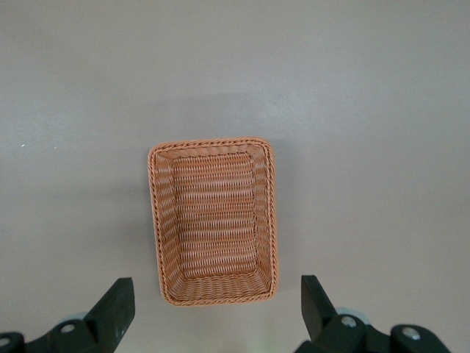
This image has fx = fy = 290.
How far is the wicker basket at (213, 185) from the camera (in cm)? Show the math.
Actual size ~ 34.0 cm
Opposite edges: (209, 140), (219, 303)
Apparent size = sqrt((219 - 209)**2 + (303 - 140)**2) = 163 px
Depth = focal length * actual size / apparent size = 290 * 34.0 / 163 = 60.5 cm
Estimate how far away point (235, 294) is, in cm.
60.7
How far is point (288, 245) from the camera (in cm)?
63.6
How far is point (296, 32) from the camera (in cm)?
57.2
